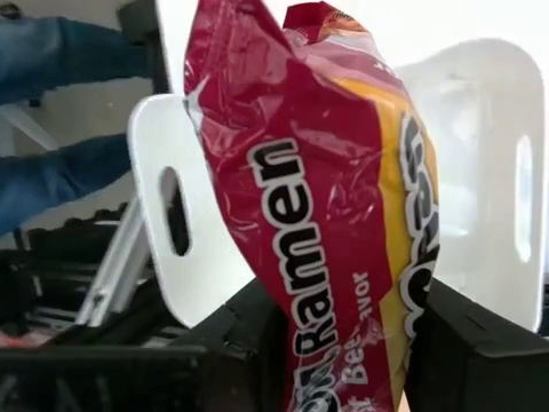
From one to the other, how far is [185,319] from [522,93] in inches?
9.16

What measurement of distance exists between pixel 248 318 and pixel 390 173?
36 mm

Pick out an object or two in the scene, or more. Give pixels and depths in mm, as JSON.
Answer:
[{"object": "maroon-red Maruchan packet", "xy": [317, 172], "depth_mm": 61}]

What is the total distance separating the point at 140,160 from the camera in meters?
0.212

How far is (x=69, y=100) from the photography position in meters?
1.408

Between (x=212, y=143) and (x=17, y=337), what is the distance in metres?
0.499

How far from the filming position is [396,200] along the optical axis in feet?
0.209

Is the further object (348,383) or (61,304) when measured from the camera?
(61,304)

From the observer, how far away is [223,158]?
0.062 meters

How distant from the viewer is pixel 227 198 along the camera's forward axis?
0.208ft

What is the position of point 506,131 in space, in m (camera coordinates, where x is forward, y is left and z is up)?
(0.202, -0.132, 0.043)

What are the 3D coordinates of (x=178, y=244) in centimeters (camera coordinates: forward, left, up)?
(23.9, 6.0, -2.4)

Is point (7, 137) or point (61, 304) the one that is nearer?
point (61, 304)

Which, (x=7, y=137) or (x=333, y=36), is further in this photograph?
(x=7, y=137)

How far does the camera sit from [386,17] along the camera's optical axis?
21.4 cm

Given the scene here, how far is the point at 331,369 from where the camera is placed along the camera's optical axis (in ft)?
0.240

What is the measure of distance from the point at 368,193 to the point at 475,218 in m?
0.192

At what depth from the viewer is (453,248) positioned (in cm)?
23.0
